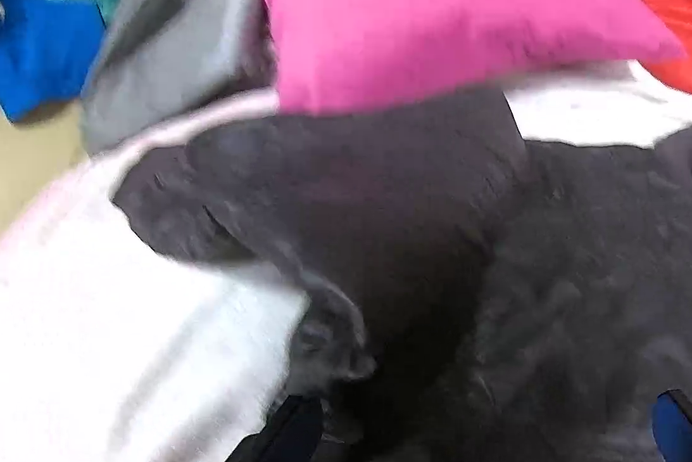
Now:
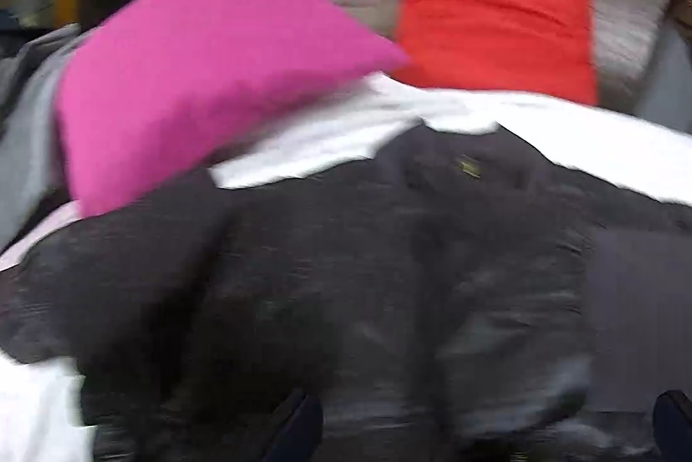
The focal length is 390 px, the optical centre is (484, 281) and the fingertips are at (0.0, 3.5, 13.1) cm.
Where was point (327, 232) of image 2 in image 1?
[628, 221]
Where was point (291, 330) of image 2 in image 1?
[585, 327]
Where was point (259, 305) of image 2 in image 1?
[556, 285]
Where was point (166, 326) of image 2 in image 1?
[445, 280]
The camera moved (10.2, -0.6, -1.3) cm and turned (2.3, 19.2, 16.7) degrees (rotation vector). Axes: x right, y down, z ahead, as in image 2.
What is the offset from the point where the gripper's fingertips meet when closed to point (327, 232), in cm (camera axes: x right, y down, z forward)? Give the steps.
In image 1: (628, 221)
Lens distortion: too large to triangulate
Depth ≈ 24.2 cm
Right of the camera ≈ -10.5 cm
Down from the camera ≈ -3.2 cm
Offset = (right, down, depth) - fingertips = (-10.5, -3.2, 24.2) - (0.0, 3.5, 13.1) = (-10.5, -6.7, 11.1) cm
Would the fingertips close on that exact spot? no
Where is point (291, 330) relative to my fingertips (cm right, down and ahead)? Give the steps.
In image 1: (585, 327)
Lens distortion: too large to triangulate
Depth ≈ 18.9 cm
Right of the camera ≈ -10.3 cm
Down from the camera ≈ 2.6 cm
Offset = (right, down, depth) - fingertips = (-10.3, 2.6, 18.9) - (0.0, 3.5, 13.1) = (-10.3, -0.9, 5.8) cm
Would the fingertips close on that exact spot? no
